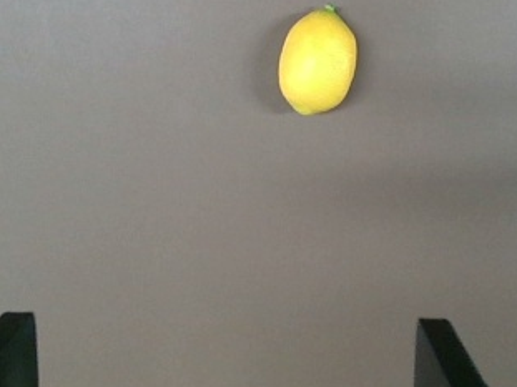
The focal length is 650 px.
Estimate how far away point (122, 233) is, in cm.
59.3
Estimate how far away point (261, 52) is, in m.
0.574
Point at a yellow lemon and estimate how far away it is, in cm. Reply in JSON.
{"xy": [320, 60], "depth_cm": 51.6}
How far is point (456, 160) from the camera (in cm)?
58.5
